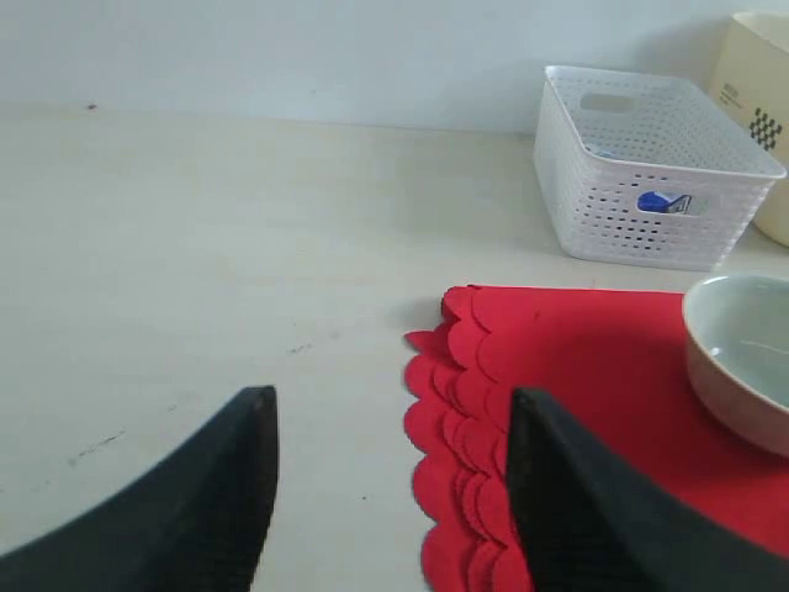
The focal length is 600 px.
How far is it, along the gripper's heading, from the fingertips to the bowl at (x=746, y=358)? Roughly is fine. Answer in a sentence. For the fingertips to be even with the bowl, the arm must advance 24 centimetres.
how far sideways is the bowl from the tool tip
Roughly is fine. Answer in a sentence. Measured left/right from the fingertips, the bowl sits 22 centimetres to the right.
